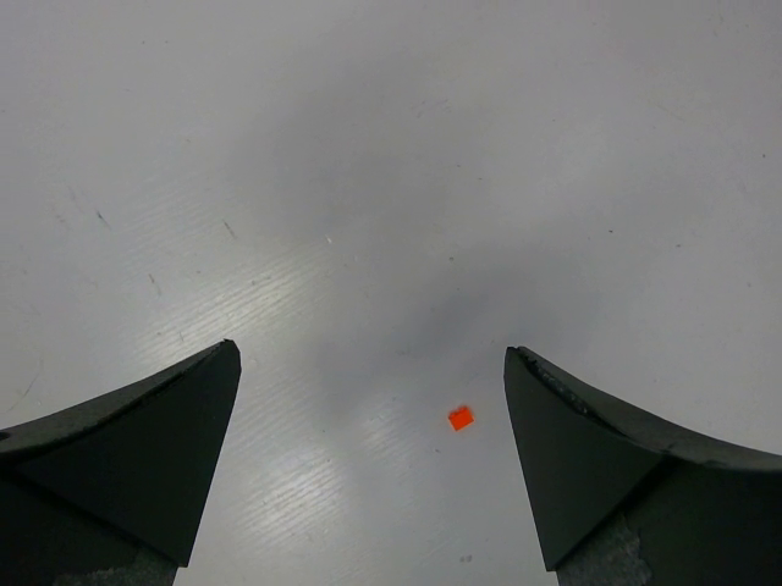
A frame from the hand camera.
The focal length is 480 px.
Query: how far is the small orange brick @ (460, 418) off the gripper centerline, left or right, in mm?
Result: 57 mm right
Query: Quick one: depth of the small orange brick @ (460, 418), in mm?
Result: Approx. 352 mm
